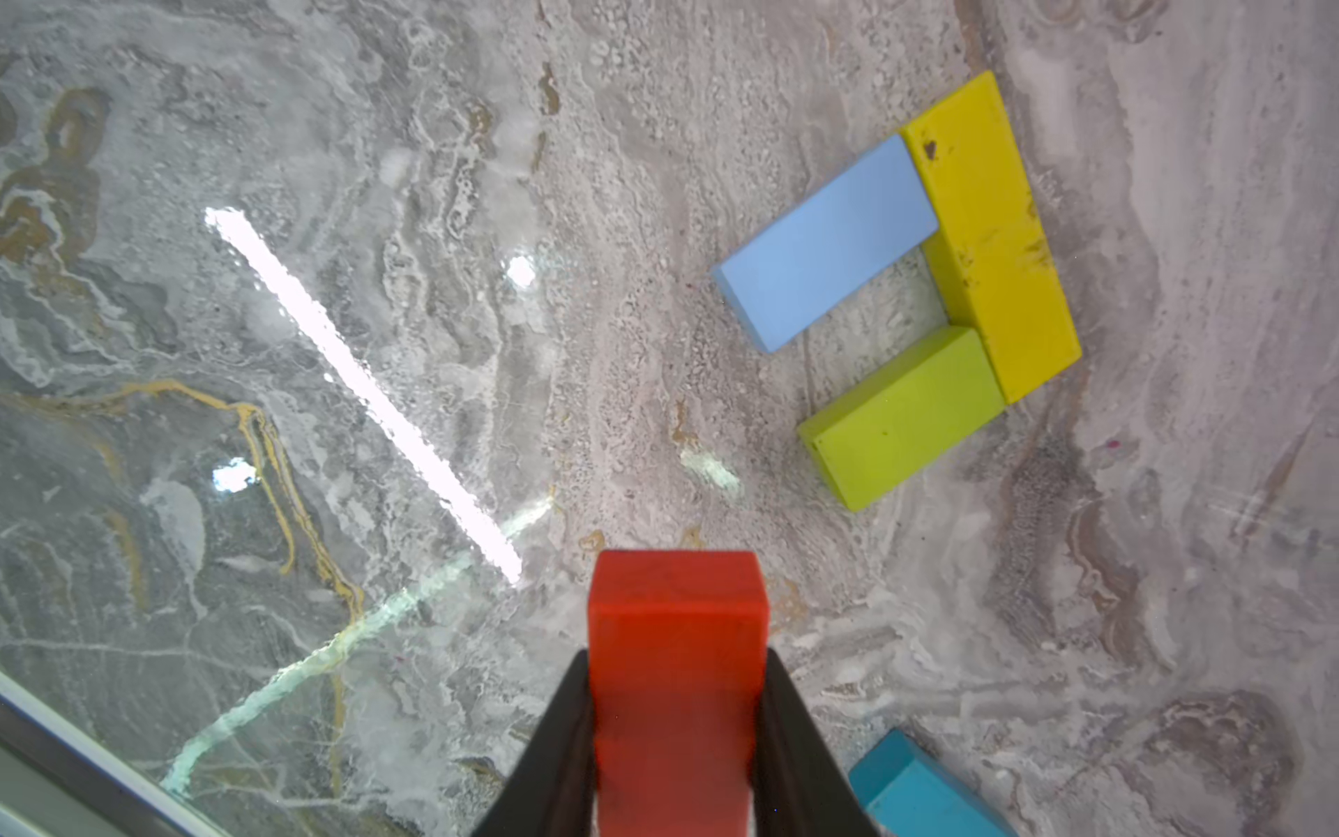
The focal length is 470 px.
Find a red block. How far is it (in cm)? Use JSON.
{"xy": [676, 605], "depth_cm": 7.6}
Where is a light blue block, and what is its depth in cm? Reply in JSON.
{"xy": [825, 248], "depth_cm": 13.3}
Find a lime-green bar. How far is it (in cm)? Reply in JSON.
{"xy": [932, 396], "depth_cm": 14.9}
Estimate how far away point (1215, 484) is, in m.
0.193
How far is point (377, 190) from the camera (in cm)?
12.7
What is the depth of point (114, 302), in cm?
12.5
